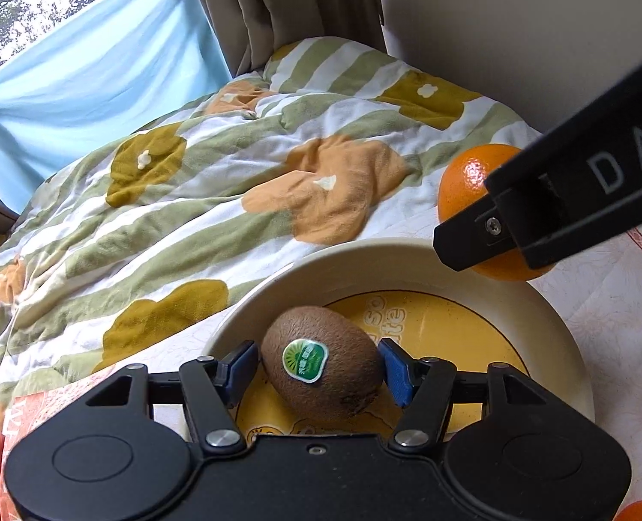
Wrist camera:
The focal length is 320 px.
Of pixel (x=446, y=285) and the plate at (x=549, y=320), which is a longer way from the camera?
(A) pixel (x=446, y=285)
(B) the plate at (x=549, y=320)
Answer: (A)
Report the depth value at pixel (x=422, y=110).
(A) 62.7 centimeters
(B) 128.4 centimeters
(C) 89.7 centimeters
Answer: (A)
Which of these two is further from the camera: pixel (x=73, y=253), the kiwi at (x=322, y=363)?
(A) pixel (x=73, y=253)
(B) the kiwi at (x=322, y=363)
Answer: (A)
which is nearer, pixel (x=525, y=63) or pixel (x=111, y=84)
(A) pixel (x=111, y=84)
(B) pixel (x=525, y=63)
Answer: (B)
